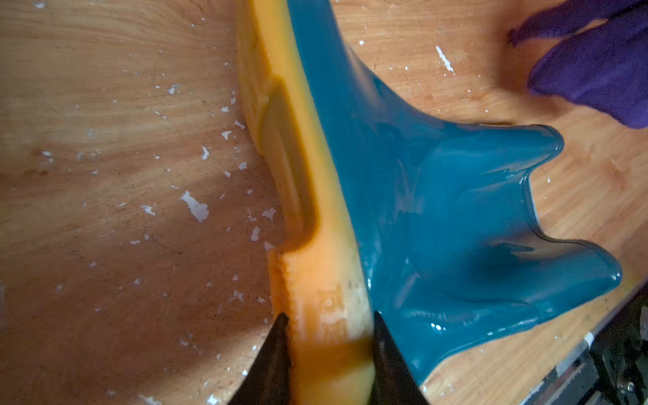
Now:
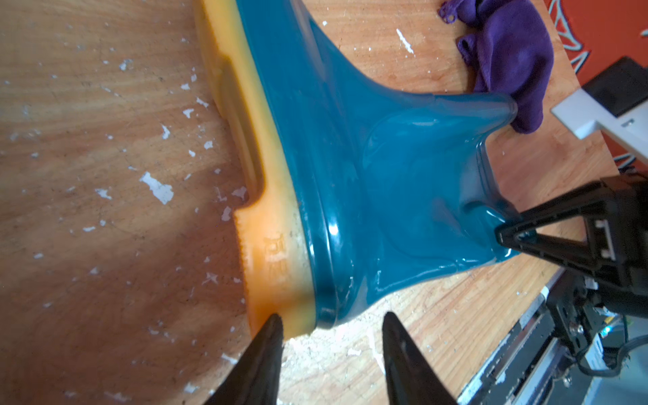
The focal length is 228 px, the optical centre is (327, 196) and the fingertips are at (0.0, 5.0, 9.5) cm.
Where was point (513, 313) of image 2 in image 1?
[549, 359]
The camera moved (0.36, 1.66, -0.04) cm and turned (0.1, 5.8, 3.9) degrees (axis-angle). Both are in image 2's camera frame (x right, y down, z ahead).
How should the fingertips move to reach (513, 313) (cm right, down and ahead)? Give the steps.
Match in image 1: (549, 359)
Lens distortion: small, but non-square pixels can throw off triangulation
Estimated depth ≈ 22.8 cm
Right of the camera ≈ 18.6 cm
Down from the camera ≈ 11.1 cm
Offset = (right, down, depth) − fingertips = (18.6, 11.1, 22.8) − (0.0, 5.0, 9.5) = (18.6, 6.1, 13.3) cm
Would the fingertips close on that exact spot? no
